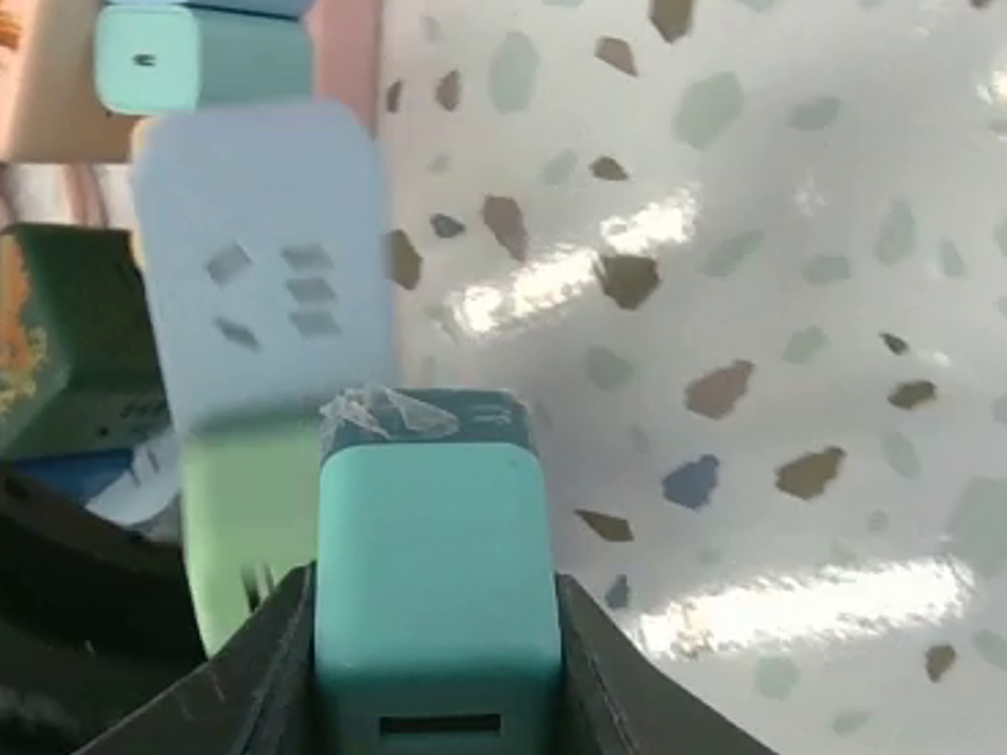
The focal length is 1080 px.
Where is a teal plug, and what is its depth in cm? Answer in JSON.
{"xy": [439, 644], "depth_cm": 11.0}
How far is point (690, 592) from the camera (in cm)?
29.4
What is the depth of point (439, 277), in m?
0.323
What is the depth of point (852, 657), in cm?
27.0
